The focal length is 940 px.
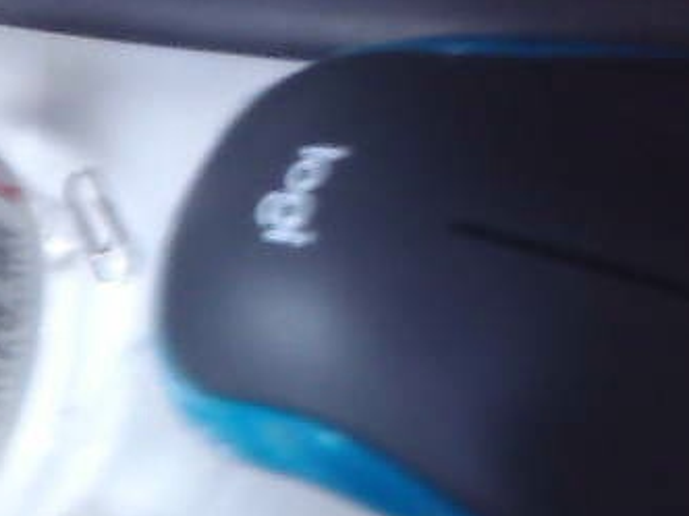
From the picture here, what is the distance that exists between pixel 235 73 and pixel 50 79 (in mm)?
45

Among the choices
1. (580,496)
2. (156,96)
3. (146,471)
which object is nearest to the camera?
(580,496)

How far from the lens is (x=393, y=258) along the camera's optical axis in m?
0.09

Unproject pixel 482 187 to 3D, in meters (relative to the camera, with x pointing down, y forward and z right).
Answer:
(-0.006, 0.089, 0.012)

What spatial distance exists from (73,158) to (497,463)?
0.376 ft

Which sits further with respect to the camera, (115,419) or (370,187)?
(115,419)

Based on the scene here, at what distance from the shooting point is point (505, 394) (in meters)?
0.08

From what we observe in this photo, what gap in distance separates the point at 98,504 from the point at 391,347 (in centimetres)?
7.2

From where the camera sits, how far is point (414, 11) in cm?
12.7

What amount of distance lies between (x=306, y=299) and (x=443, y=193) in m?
0.02

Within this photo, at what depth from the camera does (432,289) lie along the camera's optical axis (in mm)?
87

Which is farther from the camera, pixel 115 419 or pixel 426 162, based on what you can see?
pixel 115 419

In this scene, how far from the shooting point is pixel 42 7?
170 millimetres

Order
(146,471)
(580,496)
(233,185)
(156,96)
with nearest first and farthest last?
1. (580,496)
2. (233,185)
3. (146,471)
4. (156,96)

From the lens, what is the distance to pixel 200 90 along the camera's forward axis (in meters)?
0.16

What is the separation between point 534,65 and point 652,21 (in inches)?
0.81

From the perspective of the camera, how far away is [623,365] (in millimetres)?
81

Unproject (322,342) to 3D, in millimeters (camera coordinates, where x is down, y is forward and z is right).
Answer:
(8, 91, -2)

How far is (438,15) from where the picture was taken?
12.5 centimetres

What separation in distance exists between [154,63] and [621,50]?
0.316 feet

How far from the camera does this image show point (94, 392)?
14.8cm

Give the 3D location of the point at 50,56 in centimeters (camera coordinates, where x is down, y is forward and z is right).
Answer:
(-4.0, 18.7, -5.9)

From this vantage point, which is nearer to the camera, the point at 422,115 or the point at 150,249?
the point at 422,115
